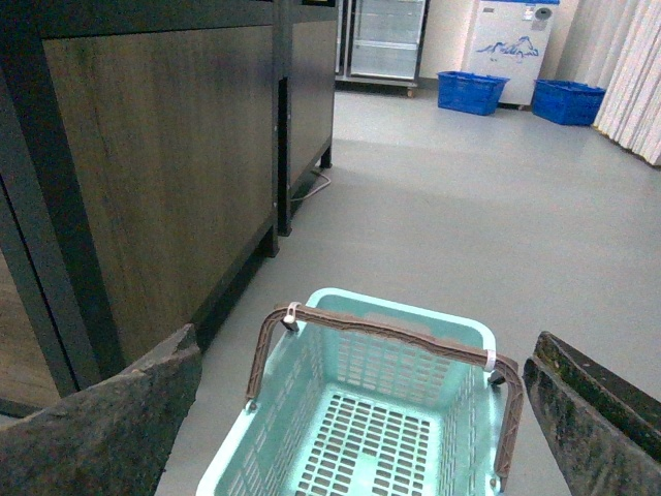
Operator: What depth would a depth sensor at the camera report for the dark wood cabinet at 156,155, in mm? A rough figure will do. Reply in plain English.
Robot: It's about 515 mm away.
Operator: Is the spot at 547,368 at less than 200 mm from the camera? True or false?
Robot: True.
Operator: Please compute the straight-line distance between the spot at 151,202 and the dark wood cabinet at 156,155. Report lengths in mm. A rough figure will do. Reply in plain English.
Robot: Close to 59 mm.
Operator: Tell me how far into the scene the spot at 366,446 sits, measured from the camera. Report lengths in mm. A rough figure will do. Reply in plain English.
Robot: The camera is 646 mm from the spot at 366,446.
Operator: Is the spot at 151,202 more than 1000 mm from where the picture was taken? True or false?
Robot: False.
